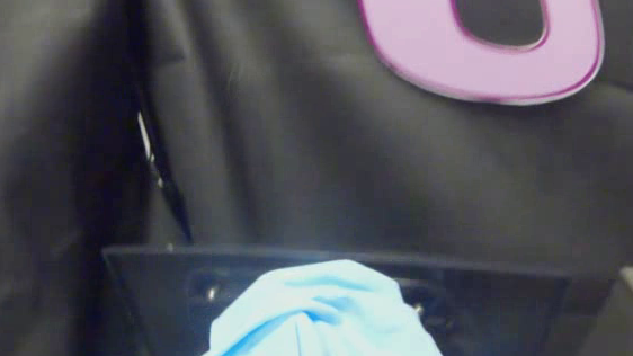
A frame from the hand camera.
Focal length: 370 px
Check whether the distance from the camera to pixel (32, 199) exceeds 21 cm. yep
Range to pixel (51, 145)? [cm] About 28 cm.
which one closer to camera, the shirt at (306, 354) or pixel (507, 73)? The shirt at (306, 354) sits closer.
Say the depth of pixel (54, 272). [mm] It's roughly 281 mm from the lens.
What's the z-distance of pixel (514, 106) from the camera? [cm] That's 34 cm.
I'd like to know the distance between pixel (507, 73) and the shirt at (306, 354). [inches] approx 14 in
